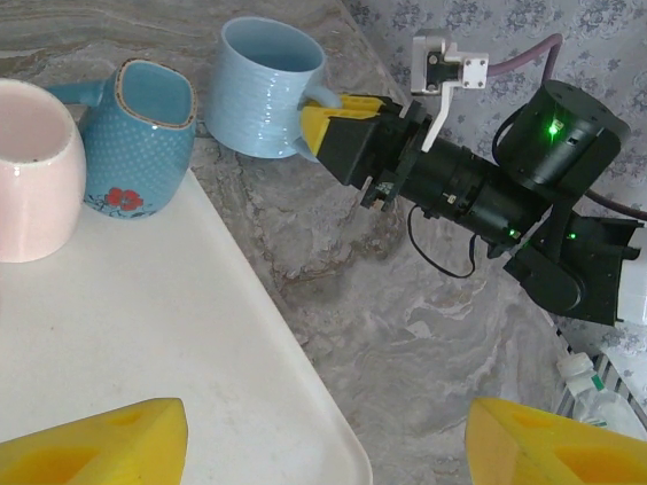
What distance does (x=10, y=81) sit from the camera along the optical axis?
23.5 cm

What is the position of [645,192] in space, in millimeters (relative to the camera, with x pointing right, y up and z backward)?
(411, 64, -574)

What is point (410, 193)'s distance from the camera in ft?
1.196

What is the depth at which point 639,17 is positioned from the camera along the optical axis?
514mm

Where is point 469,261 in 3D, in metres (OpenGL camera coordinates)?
(0.189, -0.025, -0.582)

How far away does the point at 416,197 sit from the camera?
0.366 m

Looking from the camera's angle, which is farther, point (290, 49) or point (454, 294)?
point (454, 294)

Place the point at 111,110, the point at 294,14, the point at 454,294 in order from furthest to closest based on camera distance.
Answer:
1. the point at 294,14
2. the point at 454,294
3. the point at 111,110

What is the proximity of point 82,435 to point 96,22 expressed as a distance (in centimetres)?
43.9

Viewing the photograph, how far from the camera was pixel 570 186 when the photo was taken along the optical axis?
0.314m

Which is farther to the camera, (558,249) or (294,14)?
(294,14)

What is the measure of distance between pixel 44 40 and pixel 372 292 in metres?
0.369

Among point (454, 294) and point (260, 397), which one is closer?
point (260, 397)

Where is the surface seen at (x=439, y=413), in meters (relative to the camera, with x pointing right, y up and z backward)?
(0.119, -0.175, -0.455)

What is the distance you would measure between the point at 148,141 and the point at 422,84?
19.1cm

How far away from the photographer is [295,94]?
1.216 feet

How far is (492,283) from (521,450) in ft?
1.833

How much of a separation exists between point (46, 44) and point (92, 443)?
1.337 feet

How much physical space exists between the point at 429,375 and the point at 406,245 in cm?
14.8

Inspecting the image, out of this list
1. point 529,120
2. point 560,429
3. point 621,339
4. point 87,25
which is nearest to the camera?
point 560,429

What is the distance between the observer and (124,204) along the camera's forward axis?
32.8cm

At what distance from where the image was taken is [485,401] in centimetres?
8.4

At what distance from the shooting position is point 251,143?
1.304 ft
